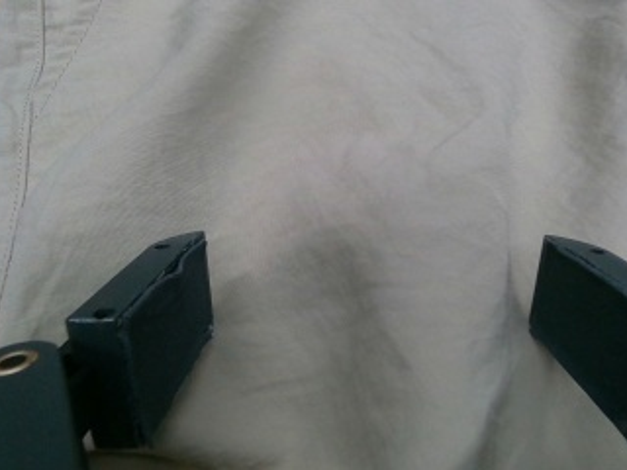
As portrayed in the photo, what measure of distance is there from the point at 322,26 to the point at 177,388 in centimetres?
13.4

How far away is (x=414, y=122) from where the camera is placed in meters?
0.132

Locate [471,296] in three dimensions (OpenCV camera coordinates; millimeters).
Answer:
(34, 13, 91)

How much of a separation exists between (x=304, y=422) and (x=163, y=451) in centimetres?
2.7

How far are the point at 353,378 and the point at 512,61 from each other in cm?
12.1

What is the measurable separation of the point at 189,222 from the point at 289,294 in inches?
1.40

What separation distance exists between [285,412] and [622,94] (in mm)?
142

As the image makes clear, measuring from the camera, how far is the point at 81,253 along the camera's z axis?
0.114 meters

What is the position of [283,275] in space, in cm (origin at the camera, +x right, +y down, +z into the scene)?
(-0.8, 1.0, 10.9)

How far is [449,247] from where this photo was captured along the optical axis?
98 mm

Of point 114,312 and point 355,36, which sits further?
point 355,36

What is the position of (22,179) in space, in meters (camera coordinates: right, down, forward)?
(-0.085, -0.016, 0.127)

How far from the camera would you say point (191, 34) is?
156mm

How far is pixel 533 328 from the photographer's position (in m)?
0.088

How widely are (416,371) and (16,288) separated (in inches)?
3.94

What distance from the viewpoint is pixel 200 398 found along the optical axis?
8.5 centimetres

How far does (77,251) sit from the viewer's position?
115 mm

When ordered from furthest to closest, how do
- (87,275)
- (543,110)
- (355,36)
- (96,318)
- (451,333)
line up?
(355,36)
(543,110)
(87,275)
(451,333)
(96,318)

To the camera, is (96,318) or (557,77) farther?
(557,77)

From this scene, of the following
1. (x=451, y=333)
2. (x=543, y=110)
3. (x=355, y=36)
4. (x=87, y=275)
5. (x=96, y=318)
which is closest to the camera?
(x=96, y=318)

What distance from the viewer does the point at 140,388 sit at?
0.067m

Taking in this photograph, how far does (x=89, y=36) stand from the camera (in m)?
0.158

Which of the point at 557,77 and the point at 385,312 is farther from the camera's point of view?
the point at 557,77
